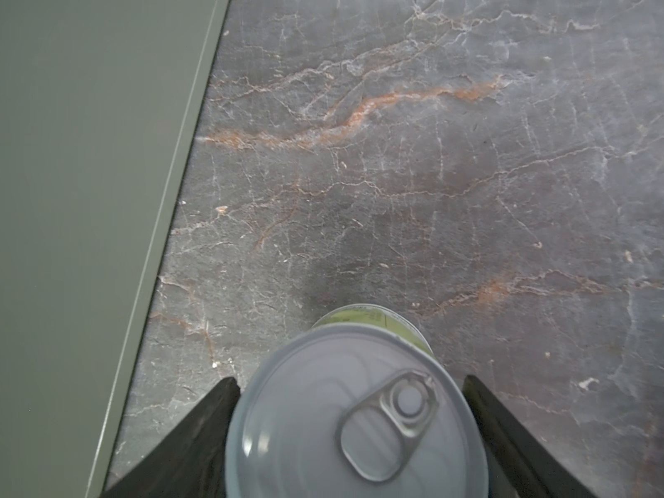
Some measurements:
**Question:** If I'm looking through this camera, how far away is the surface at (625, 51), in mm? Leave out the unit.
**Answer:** 131

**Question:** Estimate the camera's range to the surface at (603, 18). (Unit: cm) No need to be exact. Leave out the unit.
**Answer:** 13

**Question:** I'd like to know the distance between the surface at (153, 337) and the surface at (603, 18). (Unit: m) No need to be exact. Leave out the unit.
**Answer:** 0.29

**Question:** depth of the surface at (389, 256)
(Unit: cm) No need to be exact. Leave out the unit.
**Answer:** 14

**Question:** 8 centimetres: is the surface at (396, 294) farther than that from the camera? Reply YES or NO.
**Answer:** YES

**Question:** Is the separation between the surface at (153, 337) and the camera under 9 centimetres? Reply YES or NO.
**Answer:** NO

